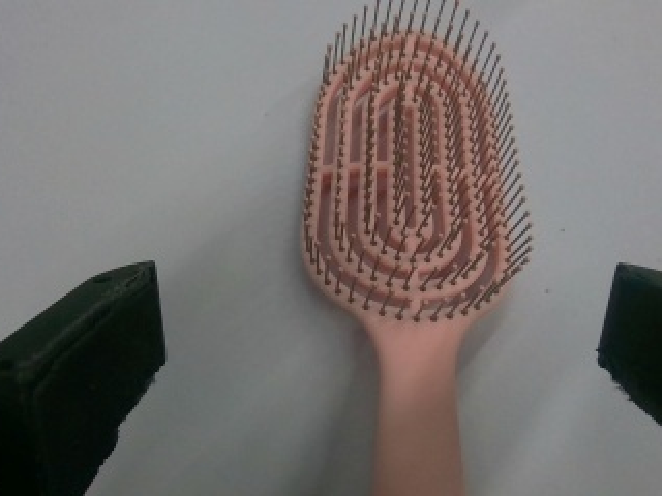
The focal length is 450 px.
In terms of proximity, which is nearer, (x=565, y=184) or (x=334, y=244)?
(x=334, y=244)

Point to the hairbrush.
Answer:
(420, 197)

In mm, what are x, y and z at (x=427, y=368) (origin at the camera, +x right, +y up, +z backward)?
(26, -32, -119)

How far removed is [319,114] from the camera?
0.173 m

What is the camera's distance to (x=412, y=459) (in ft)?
0.357

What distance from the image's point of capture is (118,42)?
7.99 inches

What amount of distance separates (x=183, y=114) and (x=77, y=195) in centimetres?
5.2

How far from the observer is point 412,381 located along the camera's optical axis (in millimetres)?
118

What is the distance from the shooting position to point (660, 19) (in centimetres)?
21.1

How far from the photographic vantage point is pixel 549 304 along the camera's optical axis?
0.501ft

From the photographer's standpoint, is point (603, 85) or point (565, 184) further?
point (603, 85)

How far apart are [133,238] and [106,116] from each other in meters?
0.059

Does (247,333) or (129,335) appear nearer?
(129,335)

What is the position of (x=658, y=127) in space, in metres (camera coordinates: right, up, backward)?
(0.138, 0.051, -0.185)

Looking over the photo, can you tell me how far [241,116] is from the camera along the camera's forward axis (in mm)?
186

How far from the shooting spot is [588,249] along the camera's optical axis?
0.530 ft

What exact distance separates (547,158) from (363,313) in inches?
4.22

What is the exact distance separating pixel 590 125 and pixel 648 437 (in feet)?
0.398
